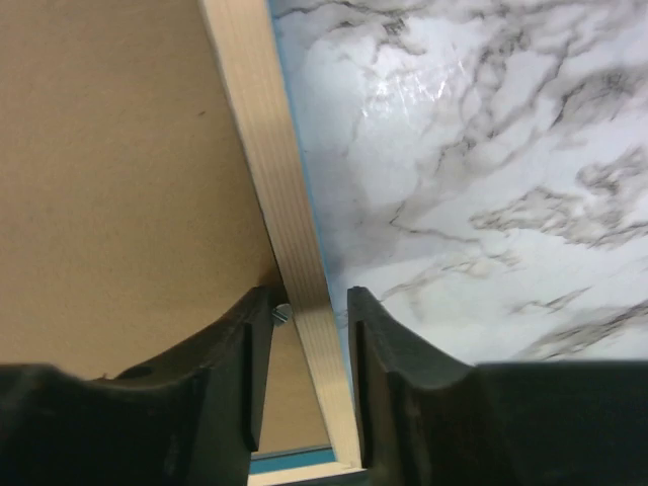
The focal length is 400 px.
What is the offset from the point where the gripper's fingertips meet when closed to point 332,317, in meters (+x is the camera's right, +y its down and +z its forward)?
(0.008, 0.008, 0.004)

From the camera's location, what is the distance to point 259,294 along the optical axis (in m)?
0.133

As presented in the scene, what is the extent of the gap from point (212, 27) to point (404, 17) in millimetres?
54

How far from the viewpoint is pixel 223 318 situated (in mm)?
109

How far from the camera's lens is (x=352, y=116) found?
0.128 meters

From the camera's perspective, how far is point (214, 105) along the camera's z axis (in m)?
0.119

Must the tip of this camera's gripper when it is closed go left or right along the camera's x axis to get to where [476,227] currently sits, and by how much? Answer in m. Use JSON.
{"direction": "right", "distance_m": 0.065}

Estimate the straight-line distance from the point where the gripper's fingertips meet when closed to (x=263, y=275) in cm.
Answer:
2.0

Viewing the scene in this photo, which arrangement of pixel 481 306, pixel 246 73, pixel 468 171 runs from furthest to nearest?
1. pixel 481 306
2. pixel 468 171
3. pixel 246 73

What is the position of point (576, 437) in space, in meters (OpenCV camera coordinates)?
(0.019, 0.015, 0.030)

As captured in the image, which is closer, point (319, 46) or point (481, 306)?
point (319, 46)

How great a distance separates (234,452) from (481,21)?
0.131m

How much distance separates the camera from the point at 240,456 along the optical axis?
8.7 centimetres

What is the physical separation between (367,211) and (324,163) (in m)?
0.025

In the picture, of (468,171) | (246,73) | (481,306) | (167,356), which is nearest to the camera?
(167,356)

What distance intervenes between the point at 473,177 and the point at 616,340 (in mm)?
136

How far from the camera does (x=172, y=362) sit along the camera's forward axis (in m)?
0.079

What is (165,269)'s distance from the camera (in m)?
0.150

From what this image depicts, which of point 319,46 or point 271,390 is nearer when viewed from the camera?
point 319,46

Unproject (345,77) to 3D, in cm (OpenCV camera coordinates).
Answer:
(0.6, -5.1, 12.1)

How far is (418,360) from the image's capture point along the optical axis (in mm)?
79

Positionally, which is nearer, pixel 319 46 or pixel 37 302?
pixel 319 46

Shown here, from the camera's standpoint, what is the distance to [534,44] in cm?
11.9

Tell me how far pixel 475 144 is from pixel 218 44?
8.8cm

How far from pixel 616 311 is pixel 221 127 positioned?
7.80 inches

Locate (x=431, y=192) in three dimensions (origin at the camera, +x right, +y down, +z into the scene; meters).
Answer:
(0.039, -0.019, 0.146)

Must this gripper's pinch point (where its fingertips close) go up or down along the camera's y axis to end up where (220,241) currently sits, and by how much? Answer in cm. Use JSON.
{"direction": "up", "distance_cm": 2.1}
